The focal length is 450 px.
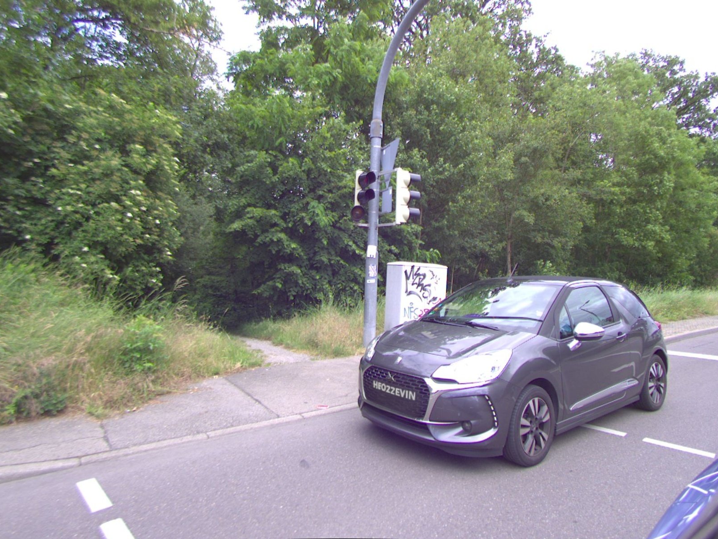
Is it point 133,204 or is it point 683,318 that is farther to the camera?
point 683,318

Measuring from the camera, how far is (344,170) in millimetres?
11603

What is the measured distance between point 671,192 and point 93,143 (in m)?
25.4

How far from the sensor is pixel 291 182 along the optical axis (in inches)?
454

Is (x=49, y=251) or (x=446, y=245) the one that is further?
(x=446, y=245)

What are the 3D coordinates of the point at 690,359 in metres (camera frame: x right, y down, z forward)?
(5.77, 1.51, 7.98)

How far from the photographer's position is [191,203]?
32.3 ft

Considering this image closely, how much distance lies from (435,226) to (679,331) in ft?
22.1

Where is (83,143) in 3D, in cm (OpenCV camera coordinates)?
(-465, -204, 733)

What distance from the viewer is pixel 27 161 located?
736 cm

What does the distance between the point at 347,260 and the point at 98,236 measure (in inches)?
259

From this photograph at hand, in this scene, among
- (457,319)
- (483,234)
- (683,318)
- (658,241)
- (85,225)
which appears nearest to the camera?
(457,319)

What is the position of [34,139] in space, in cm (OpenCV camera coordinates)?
(-571, -220, 762)

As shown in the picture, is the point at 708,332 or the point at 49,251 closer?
the point at 49,251

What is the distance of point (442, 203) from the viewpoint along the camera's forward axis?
1553cm

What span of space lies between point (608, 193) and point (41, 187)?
2341cm

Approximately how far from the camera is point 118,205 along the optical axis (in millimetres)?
7201

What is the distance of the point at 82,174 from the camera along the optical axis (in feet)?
24.0

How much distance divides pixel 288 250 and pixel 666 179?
68.1 ft

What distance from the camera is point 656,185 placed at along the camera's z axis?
75.5 ft

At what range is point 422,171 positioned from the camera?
503 inches

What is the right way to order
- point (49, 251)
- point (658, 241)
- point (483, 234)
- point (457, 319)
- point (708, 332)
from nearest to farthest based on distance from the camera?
point (457, 319), point (49, 251), point (708, 332), point (483, 234), point (658, 241)

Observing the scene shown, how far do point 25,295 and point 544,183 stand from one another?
16659mm
